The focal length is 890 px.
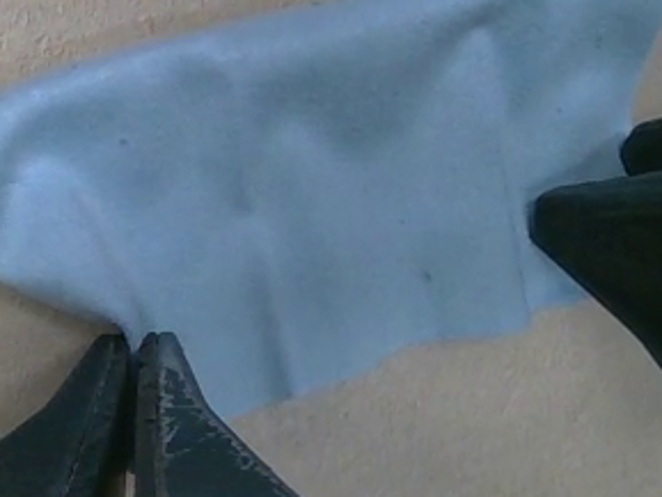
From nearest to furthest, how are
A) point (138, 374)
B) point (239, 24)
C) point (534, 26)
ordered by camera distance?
point (138, 374) < point (239, 24) < point (534, 26)

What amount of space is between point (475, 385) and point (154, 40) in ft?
0.306

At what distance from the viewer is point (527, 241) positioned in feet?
0.588

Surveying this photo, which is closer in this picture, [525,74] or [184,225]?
[184,225]

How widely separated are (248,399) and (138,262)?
0.110 feet

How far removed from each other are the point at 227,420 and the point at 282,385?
12 mm

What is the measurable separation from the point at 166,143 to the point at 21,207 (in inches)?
1.01

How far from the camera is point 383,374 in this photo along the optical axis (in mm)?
175

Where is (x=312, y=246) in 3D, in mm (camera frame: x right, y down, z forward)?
(-4, -1, 161)

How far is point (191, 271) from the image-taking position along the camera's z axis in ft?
0.500

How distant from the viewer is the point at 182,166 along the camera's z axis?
0.482ft

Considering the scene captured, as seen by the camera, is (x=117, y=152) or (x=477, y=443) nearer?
(x=117, y=152)

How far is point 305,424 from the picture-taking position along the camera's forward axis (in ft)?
0.556

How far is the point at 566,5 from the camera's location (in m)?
0.170

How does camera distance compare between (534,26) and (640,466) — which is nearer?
(534,26)

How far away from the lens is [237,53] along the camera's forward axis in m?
0.145

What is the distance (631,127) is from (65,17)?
0.368ft

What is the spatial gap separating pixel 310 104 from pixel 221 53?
19mm

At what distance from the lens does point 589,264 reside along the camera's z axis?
0.167m

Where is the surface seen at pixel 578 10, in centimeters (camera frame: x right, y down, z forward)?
(4.5, -4.4, 17.1)

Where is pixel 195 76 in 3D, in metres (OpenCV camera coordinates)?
(-0.022, -0.028, 0.143)

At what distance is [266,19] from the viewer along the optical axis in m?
0.150

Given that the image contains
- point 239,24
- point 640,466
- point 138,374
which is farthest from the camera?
point 640,466
